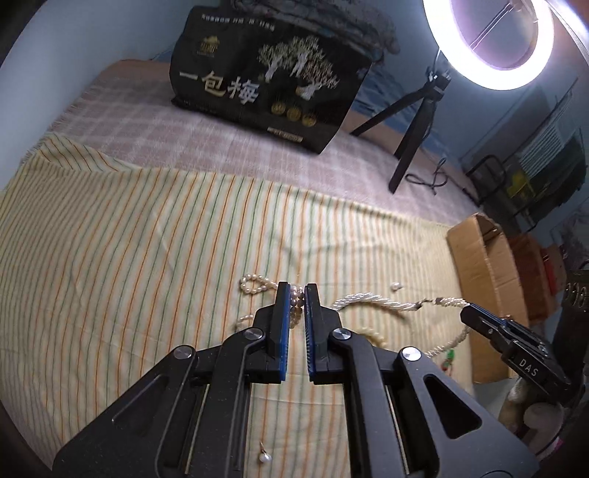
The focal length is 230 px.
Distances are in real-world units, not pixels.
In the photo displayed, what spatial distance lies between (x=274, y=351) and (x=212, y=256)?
0.393 feet

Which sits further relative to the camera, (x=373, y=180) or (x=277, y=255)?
(x=373, y=180)

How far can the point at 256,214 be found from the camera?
0.207 m

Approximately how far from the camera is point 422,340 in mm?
204

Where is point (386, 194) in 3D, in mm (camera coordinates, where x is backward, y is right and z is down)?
(-307, 131, -54)

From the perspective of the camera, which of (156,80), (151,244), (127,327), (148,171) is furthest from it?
(156,80)

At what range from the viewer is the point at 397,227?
0.272 m

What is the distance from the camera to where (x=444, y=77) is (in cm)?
20.9

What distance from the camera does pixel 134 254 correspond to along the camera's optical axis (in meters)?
0.146

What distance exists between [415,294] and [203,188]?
257mm

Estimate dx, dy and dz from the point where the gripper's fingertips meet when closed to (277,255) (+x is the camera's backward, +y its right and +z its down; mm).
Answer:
(-65, -15, -15)

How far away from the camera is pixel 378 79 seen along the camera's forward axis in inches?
32.22

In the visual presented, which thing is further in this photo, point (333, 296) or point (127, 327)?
point (333, 296)

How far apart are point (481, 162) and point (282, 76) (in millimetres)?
2042

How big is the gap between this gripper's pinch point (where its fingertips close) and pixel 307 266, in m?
0.071

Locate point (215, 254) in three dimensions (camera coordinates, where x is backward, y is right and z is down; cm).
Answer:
(-17.4, -6.4, 1.8)

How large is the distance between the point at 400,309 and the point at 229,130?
0.286 m

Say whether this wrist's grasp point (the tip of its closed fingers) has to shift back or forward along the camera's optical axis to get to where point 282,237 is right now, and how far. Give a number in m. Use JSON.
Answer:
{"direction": "forward", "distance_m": 0.075}

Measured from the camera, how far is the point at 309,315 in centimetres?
9.2

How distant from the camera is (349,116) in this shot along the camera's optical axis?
0.399 metres

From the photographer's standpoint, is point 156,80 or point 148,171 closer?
point 148,171

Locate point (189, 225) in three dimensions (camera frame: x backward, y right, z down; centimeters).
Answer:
(-17.7, -8.9, -0.6)

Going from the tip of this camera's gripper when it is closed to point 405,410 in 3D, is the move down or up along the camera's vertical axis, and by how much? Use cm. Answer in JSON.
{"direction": "down", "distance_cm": 2.0}

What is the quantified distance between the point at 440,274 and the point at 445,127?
6.108 ft

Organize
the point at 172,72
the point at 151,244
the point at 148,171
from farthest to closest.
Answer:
the point at 172,72
the point at 148,171
the point at 151,244

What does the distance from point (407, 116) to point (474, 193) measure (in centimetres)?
34.9

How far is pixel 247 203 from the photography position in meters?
0.210
